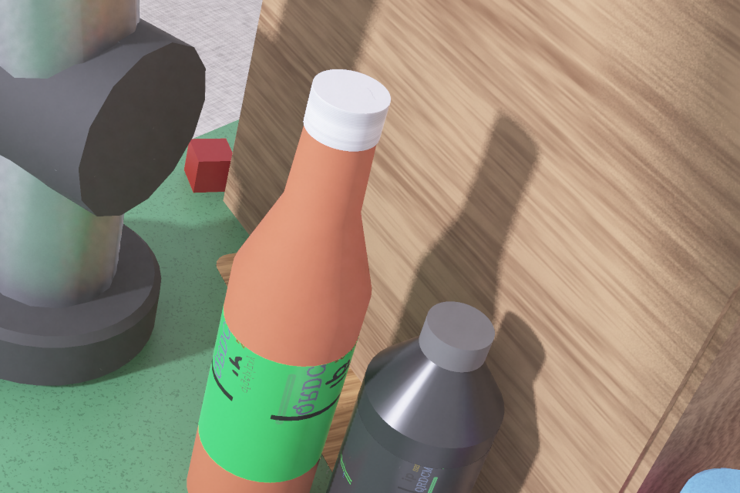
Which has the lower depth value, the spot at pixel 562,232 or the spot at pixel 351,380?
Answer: The spot at pixel 562,232.
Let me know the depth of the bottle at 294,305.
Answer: 461 mm.
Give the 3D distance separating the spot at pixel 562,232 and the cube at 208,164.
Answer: 309 mm.
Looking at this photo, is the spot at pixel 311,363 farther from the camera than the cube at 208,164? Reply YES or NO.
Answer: NO.
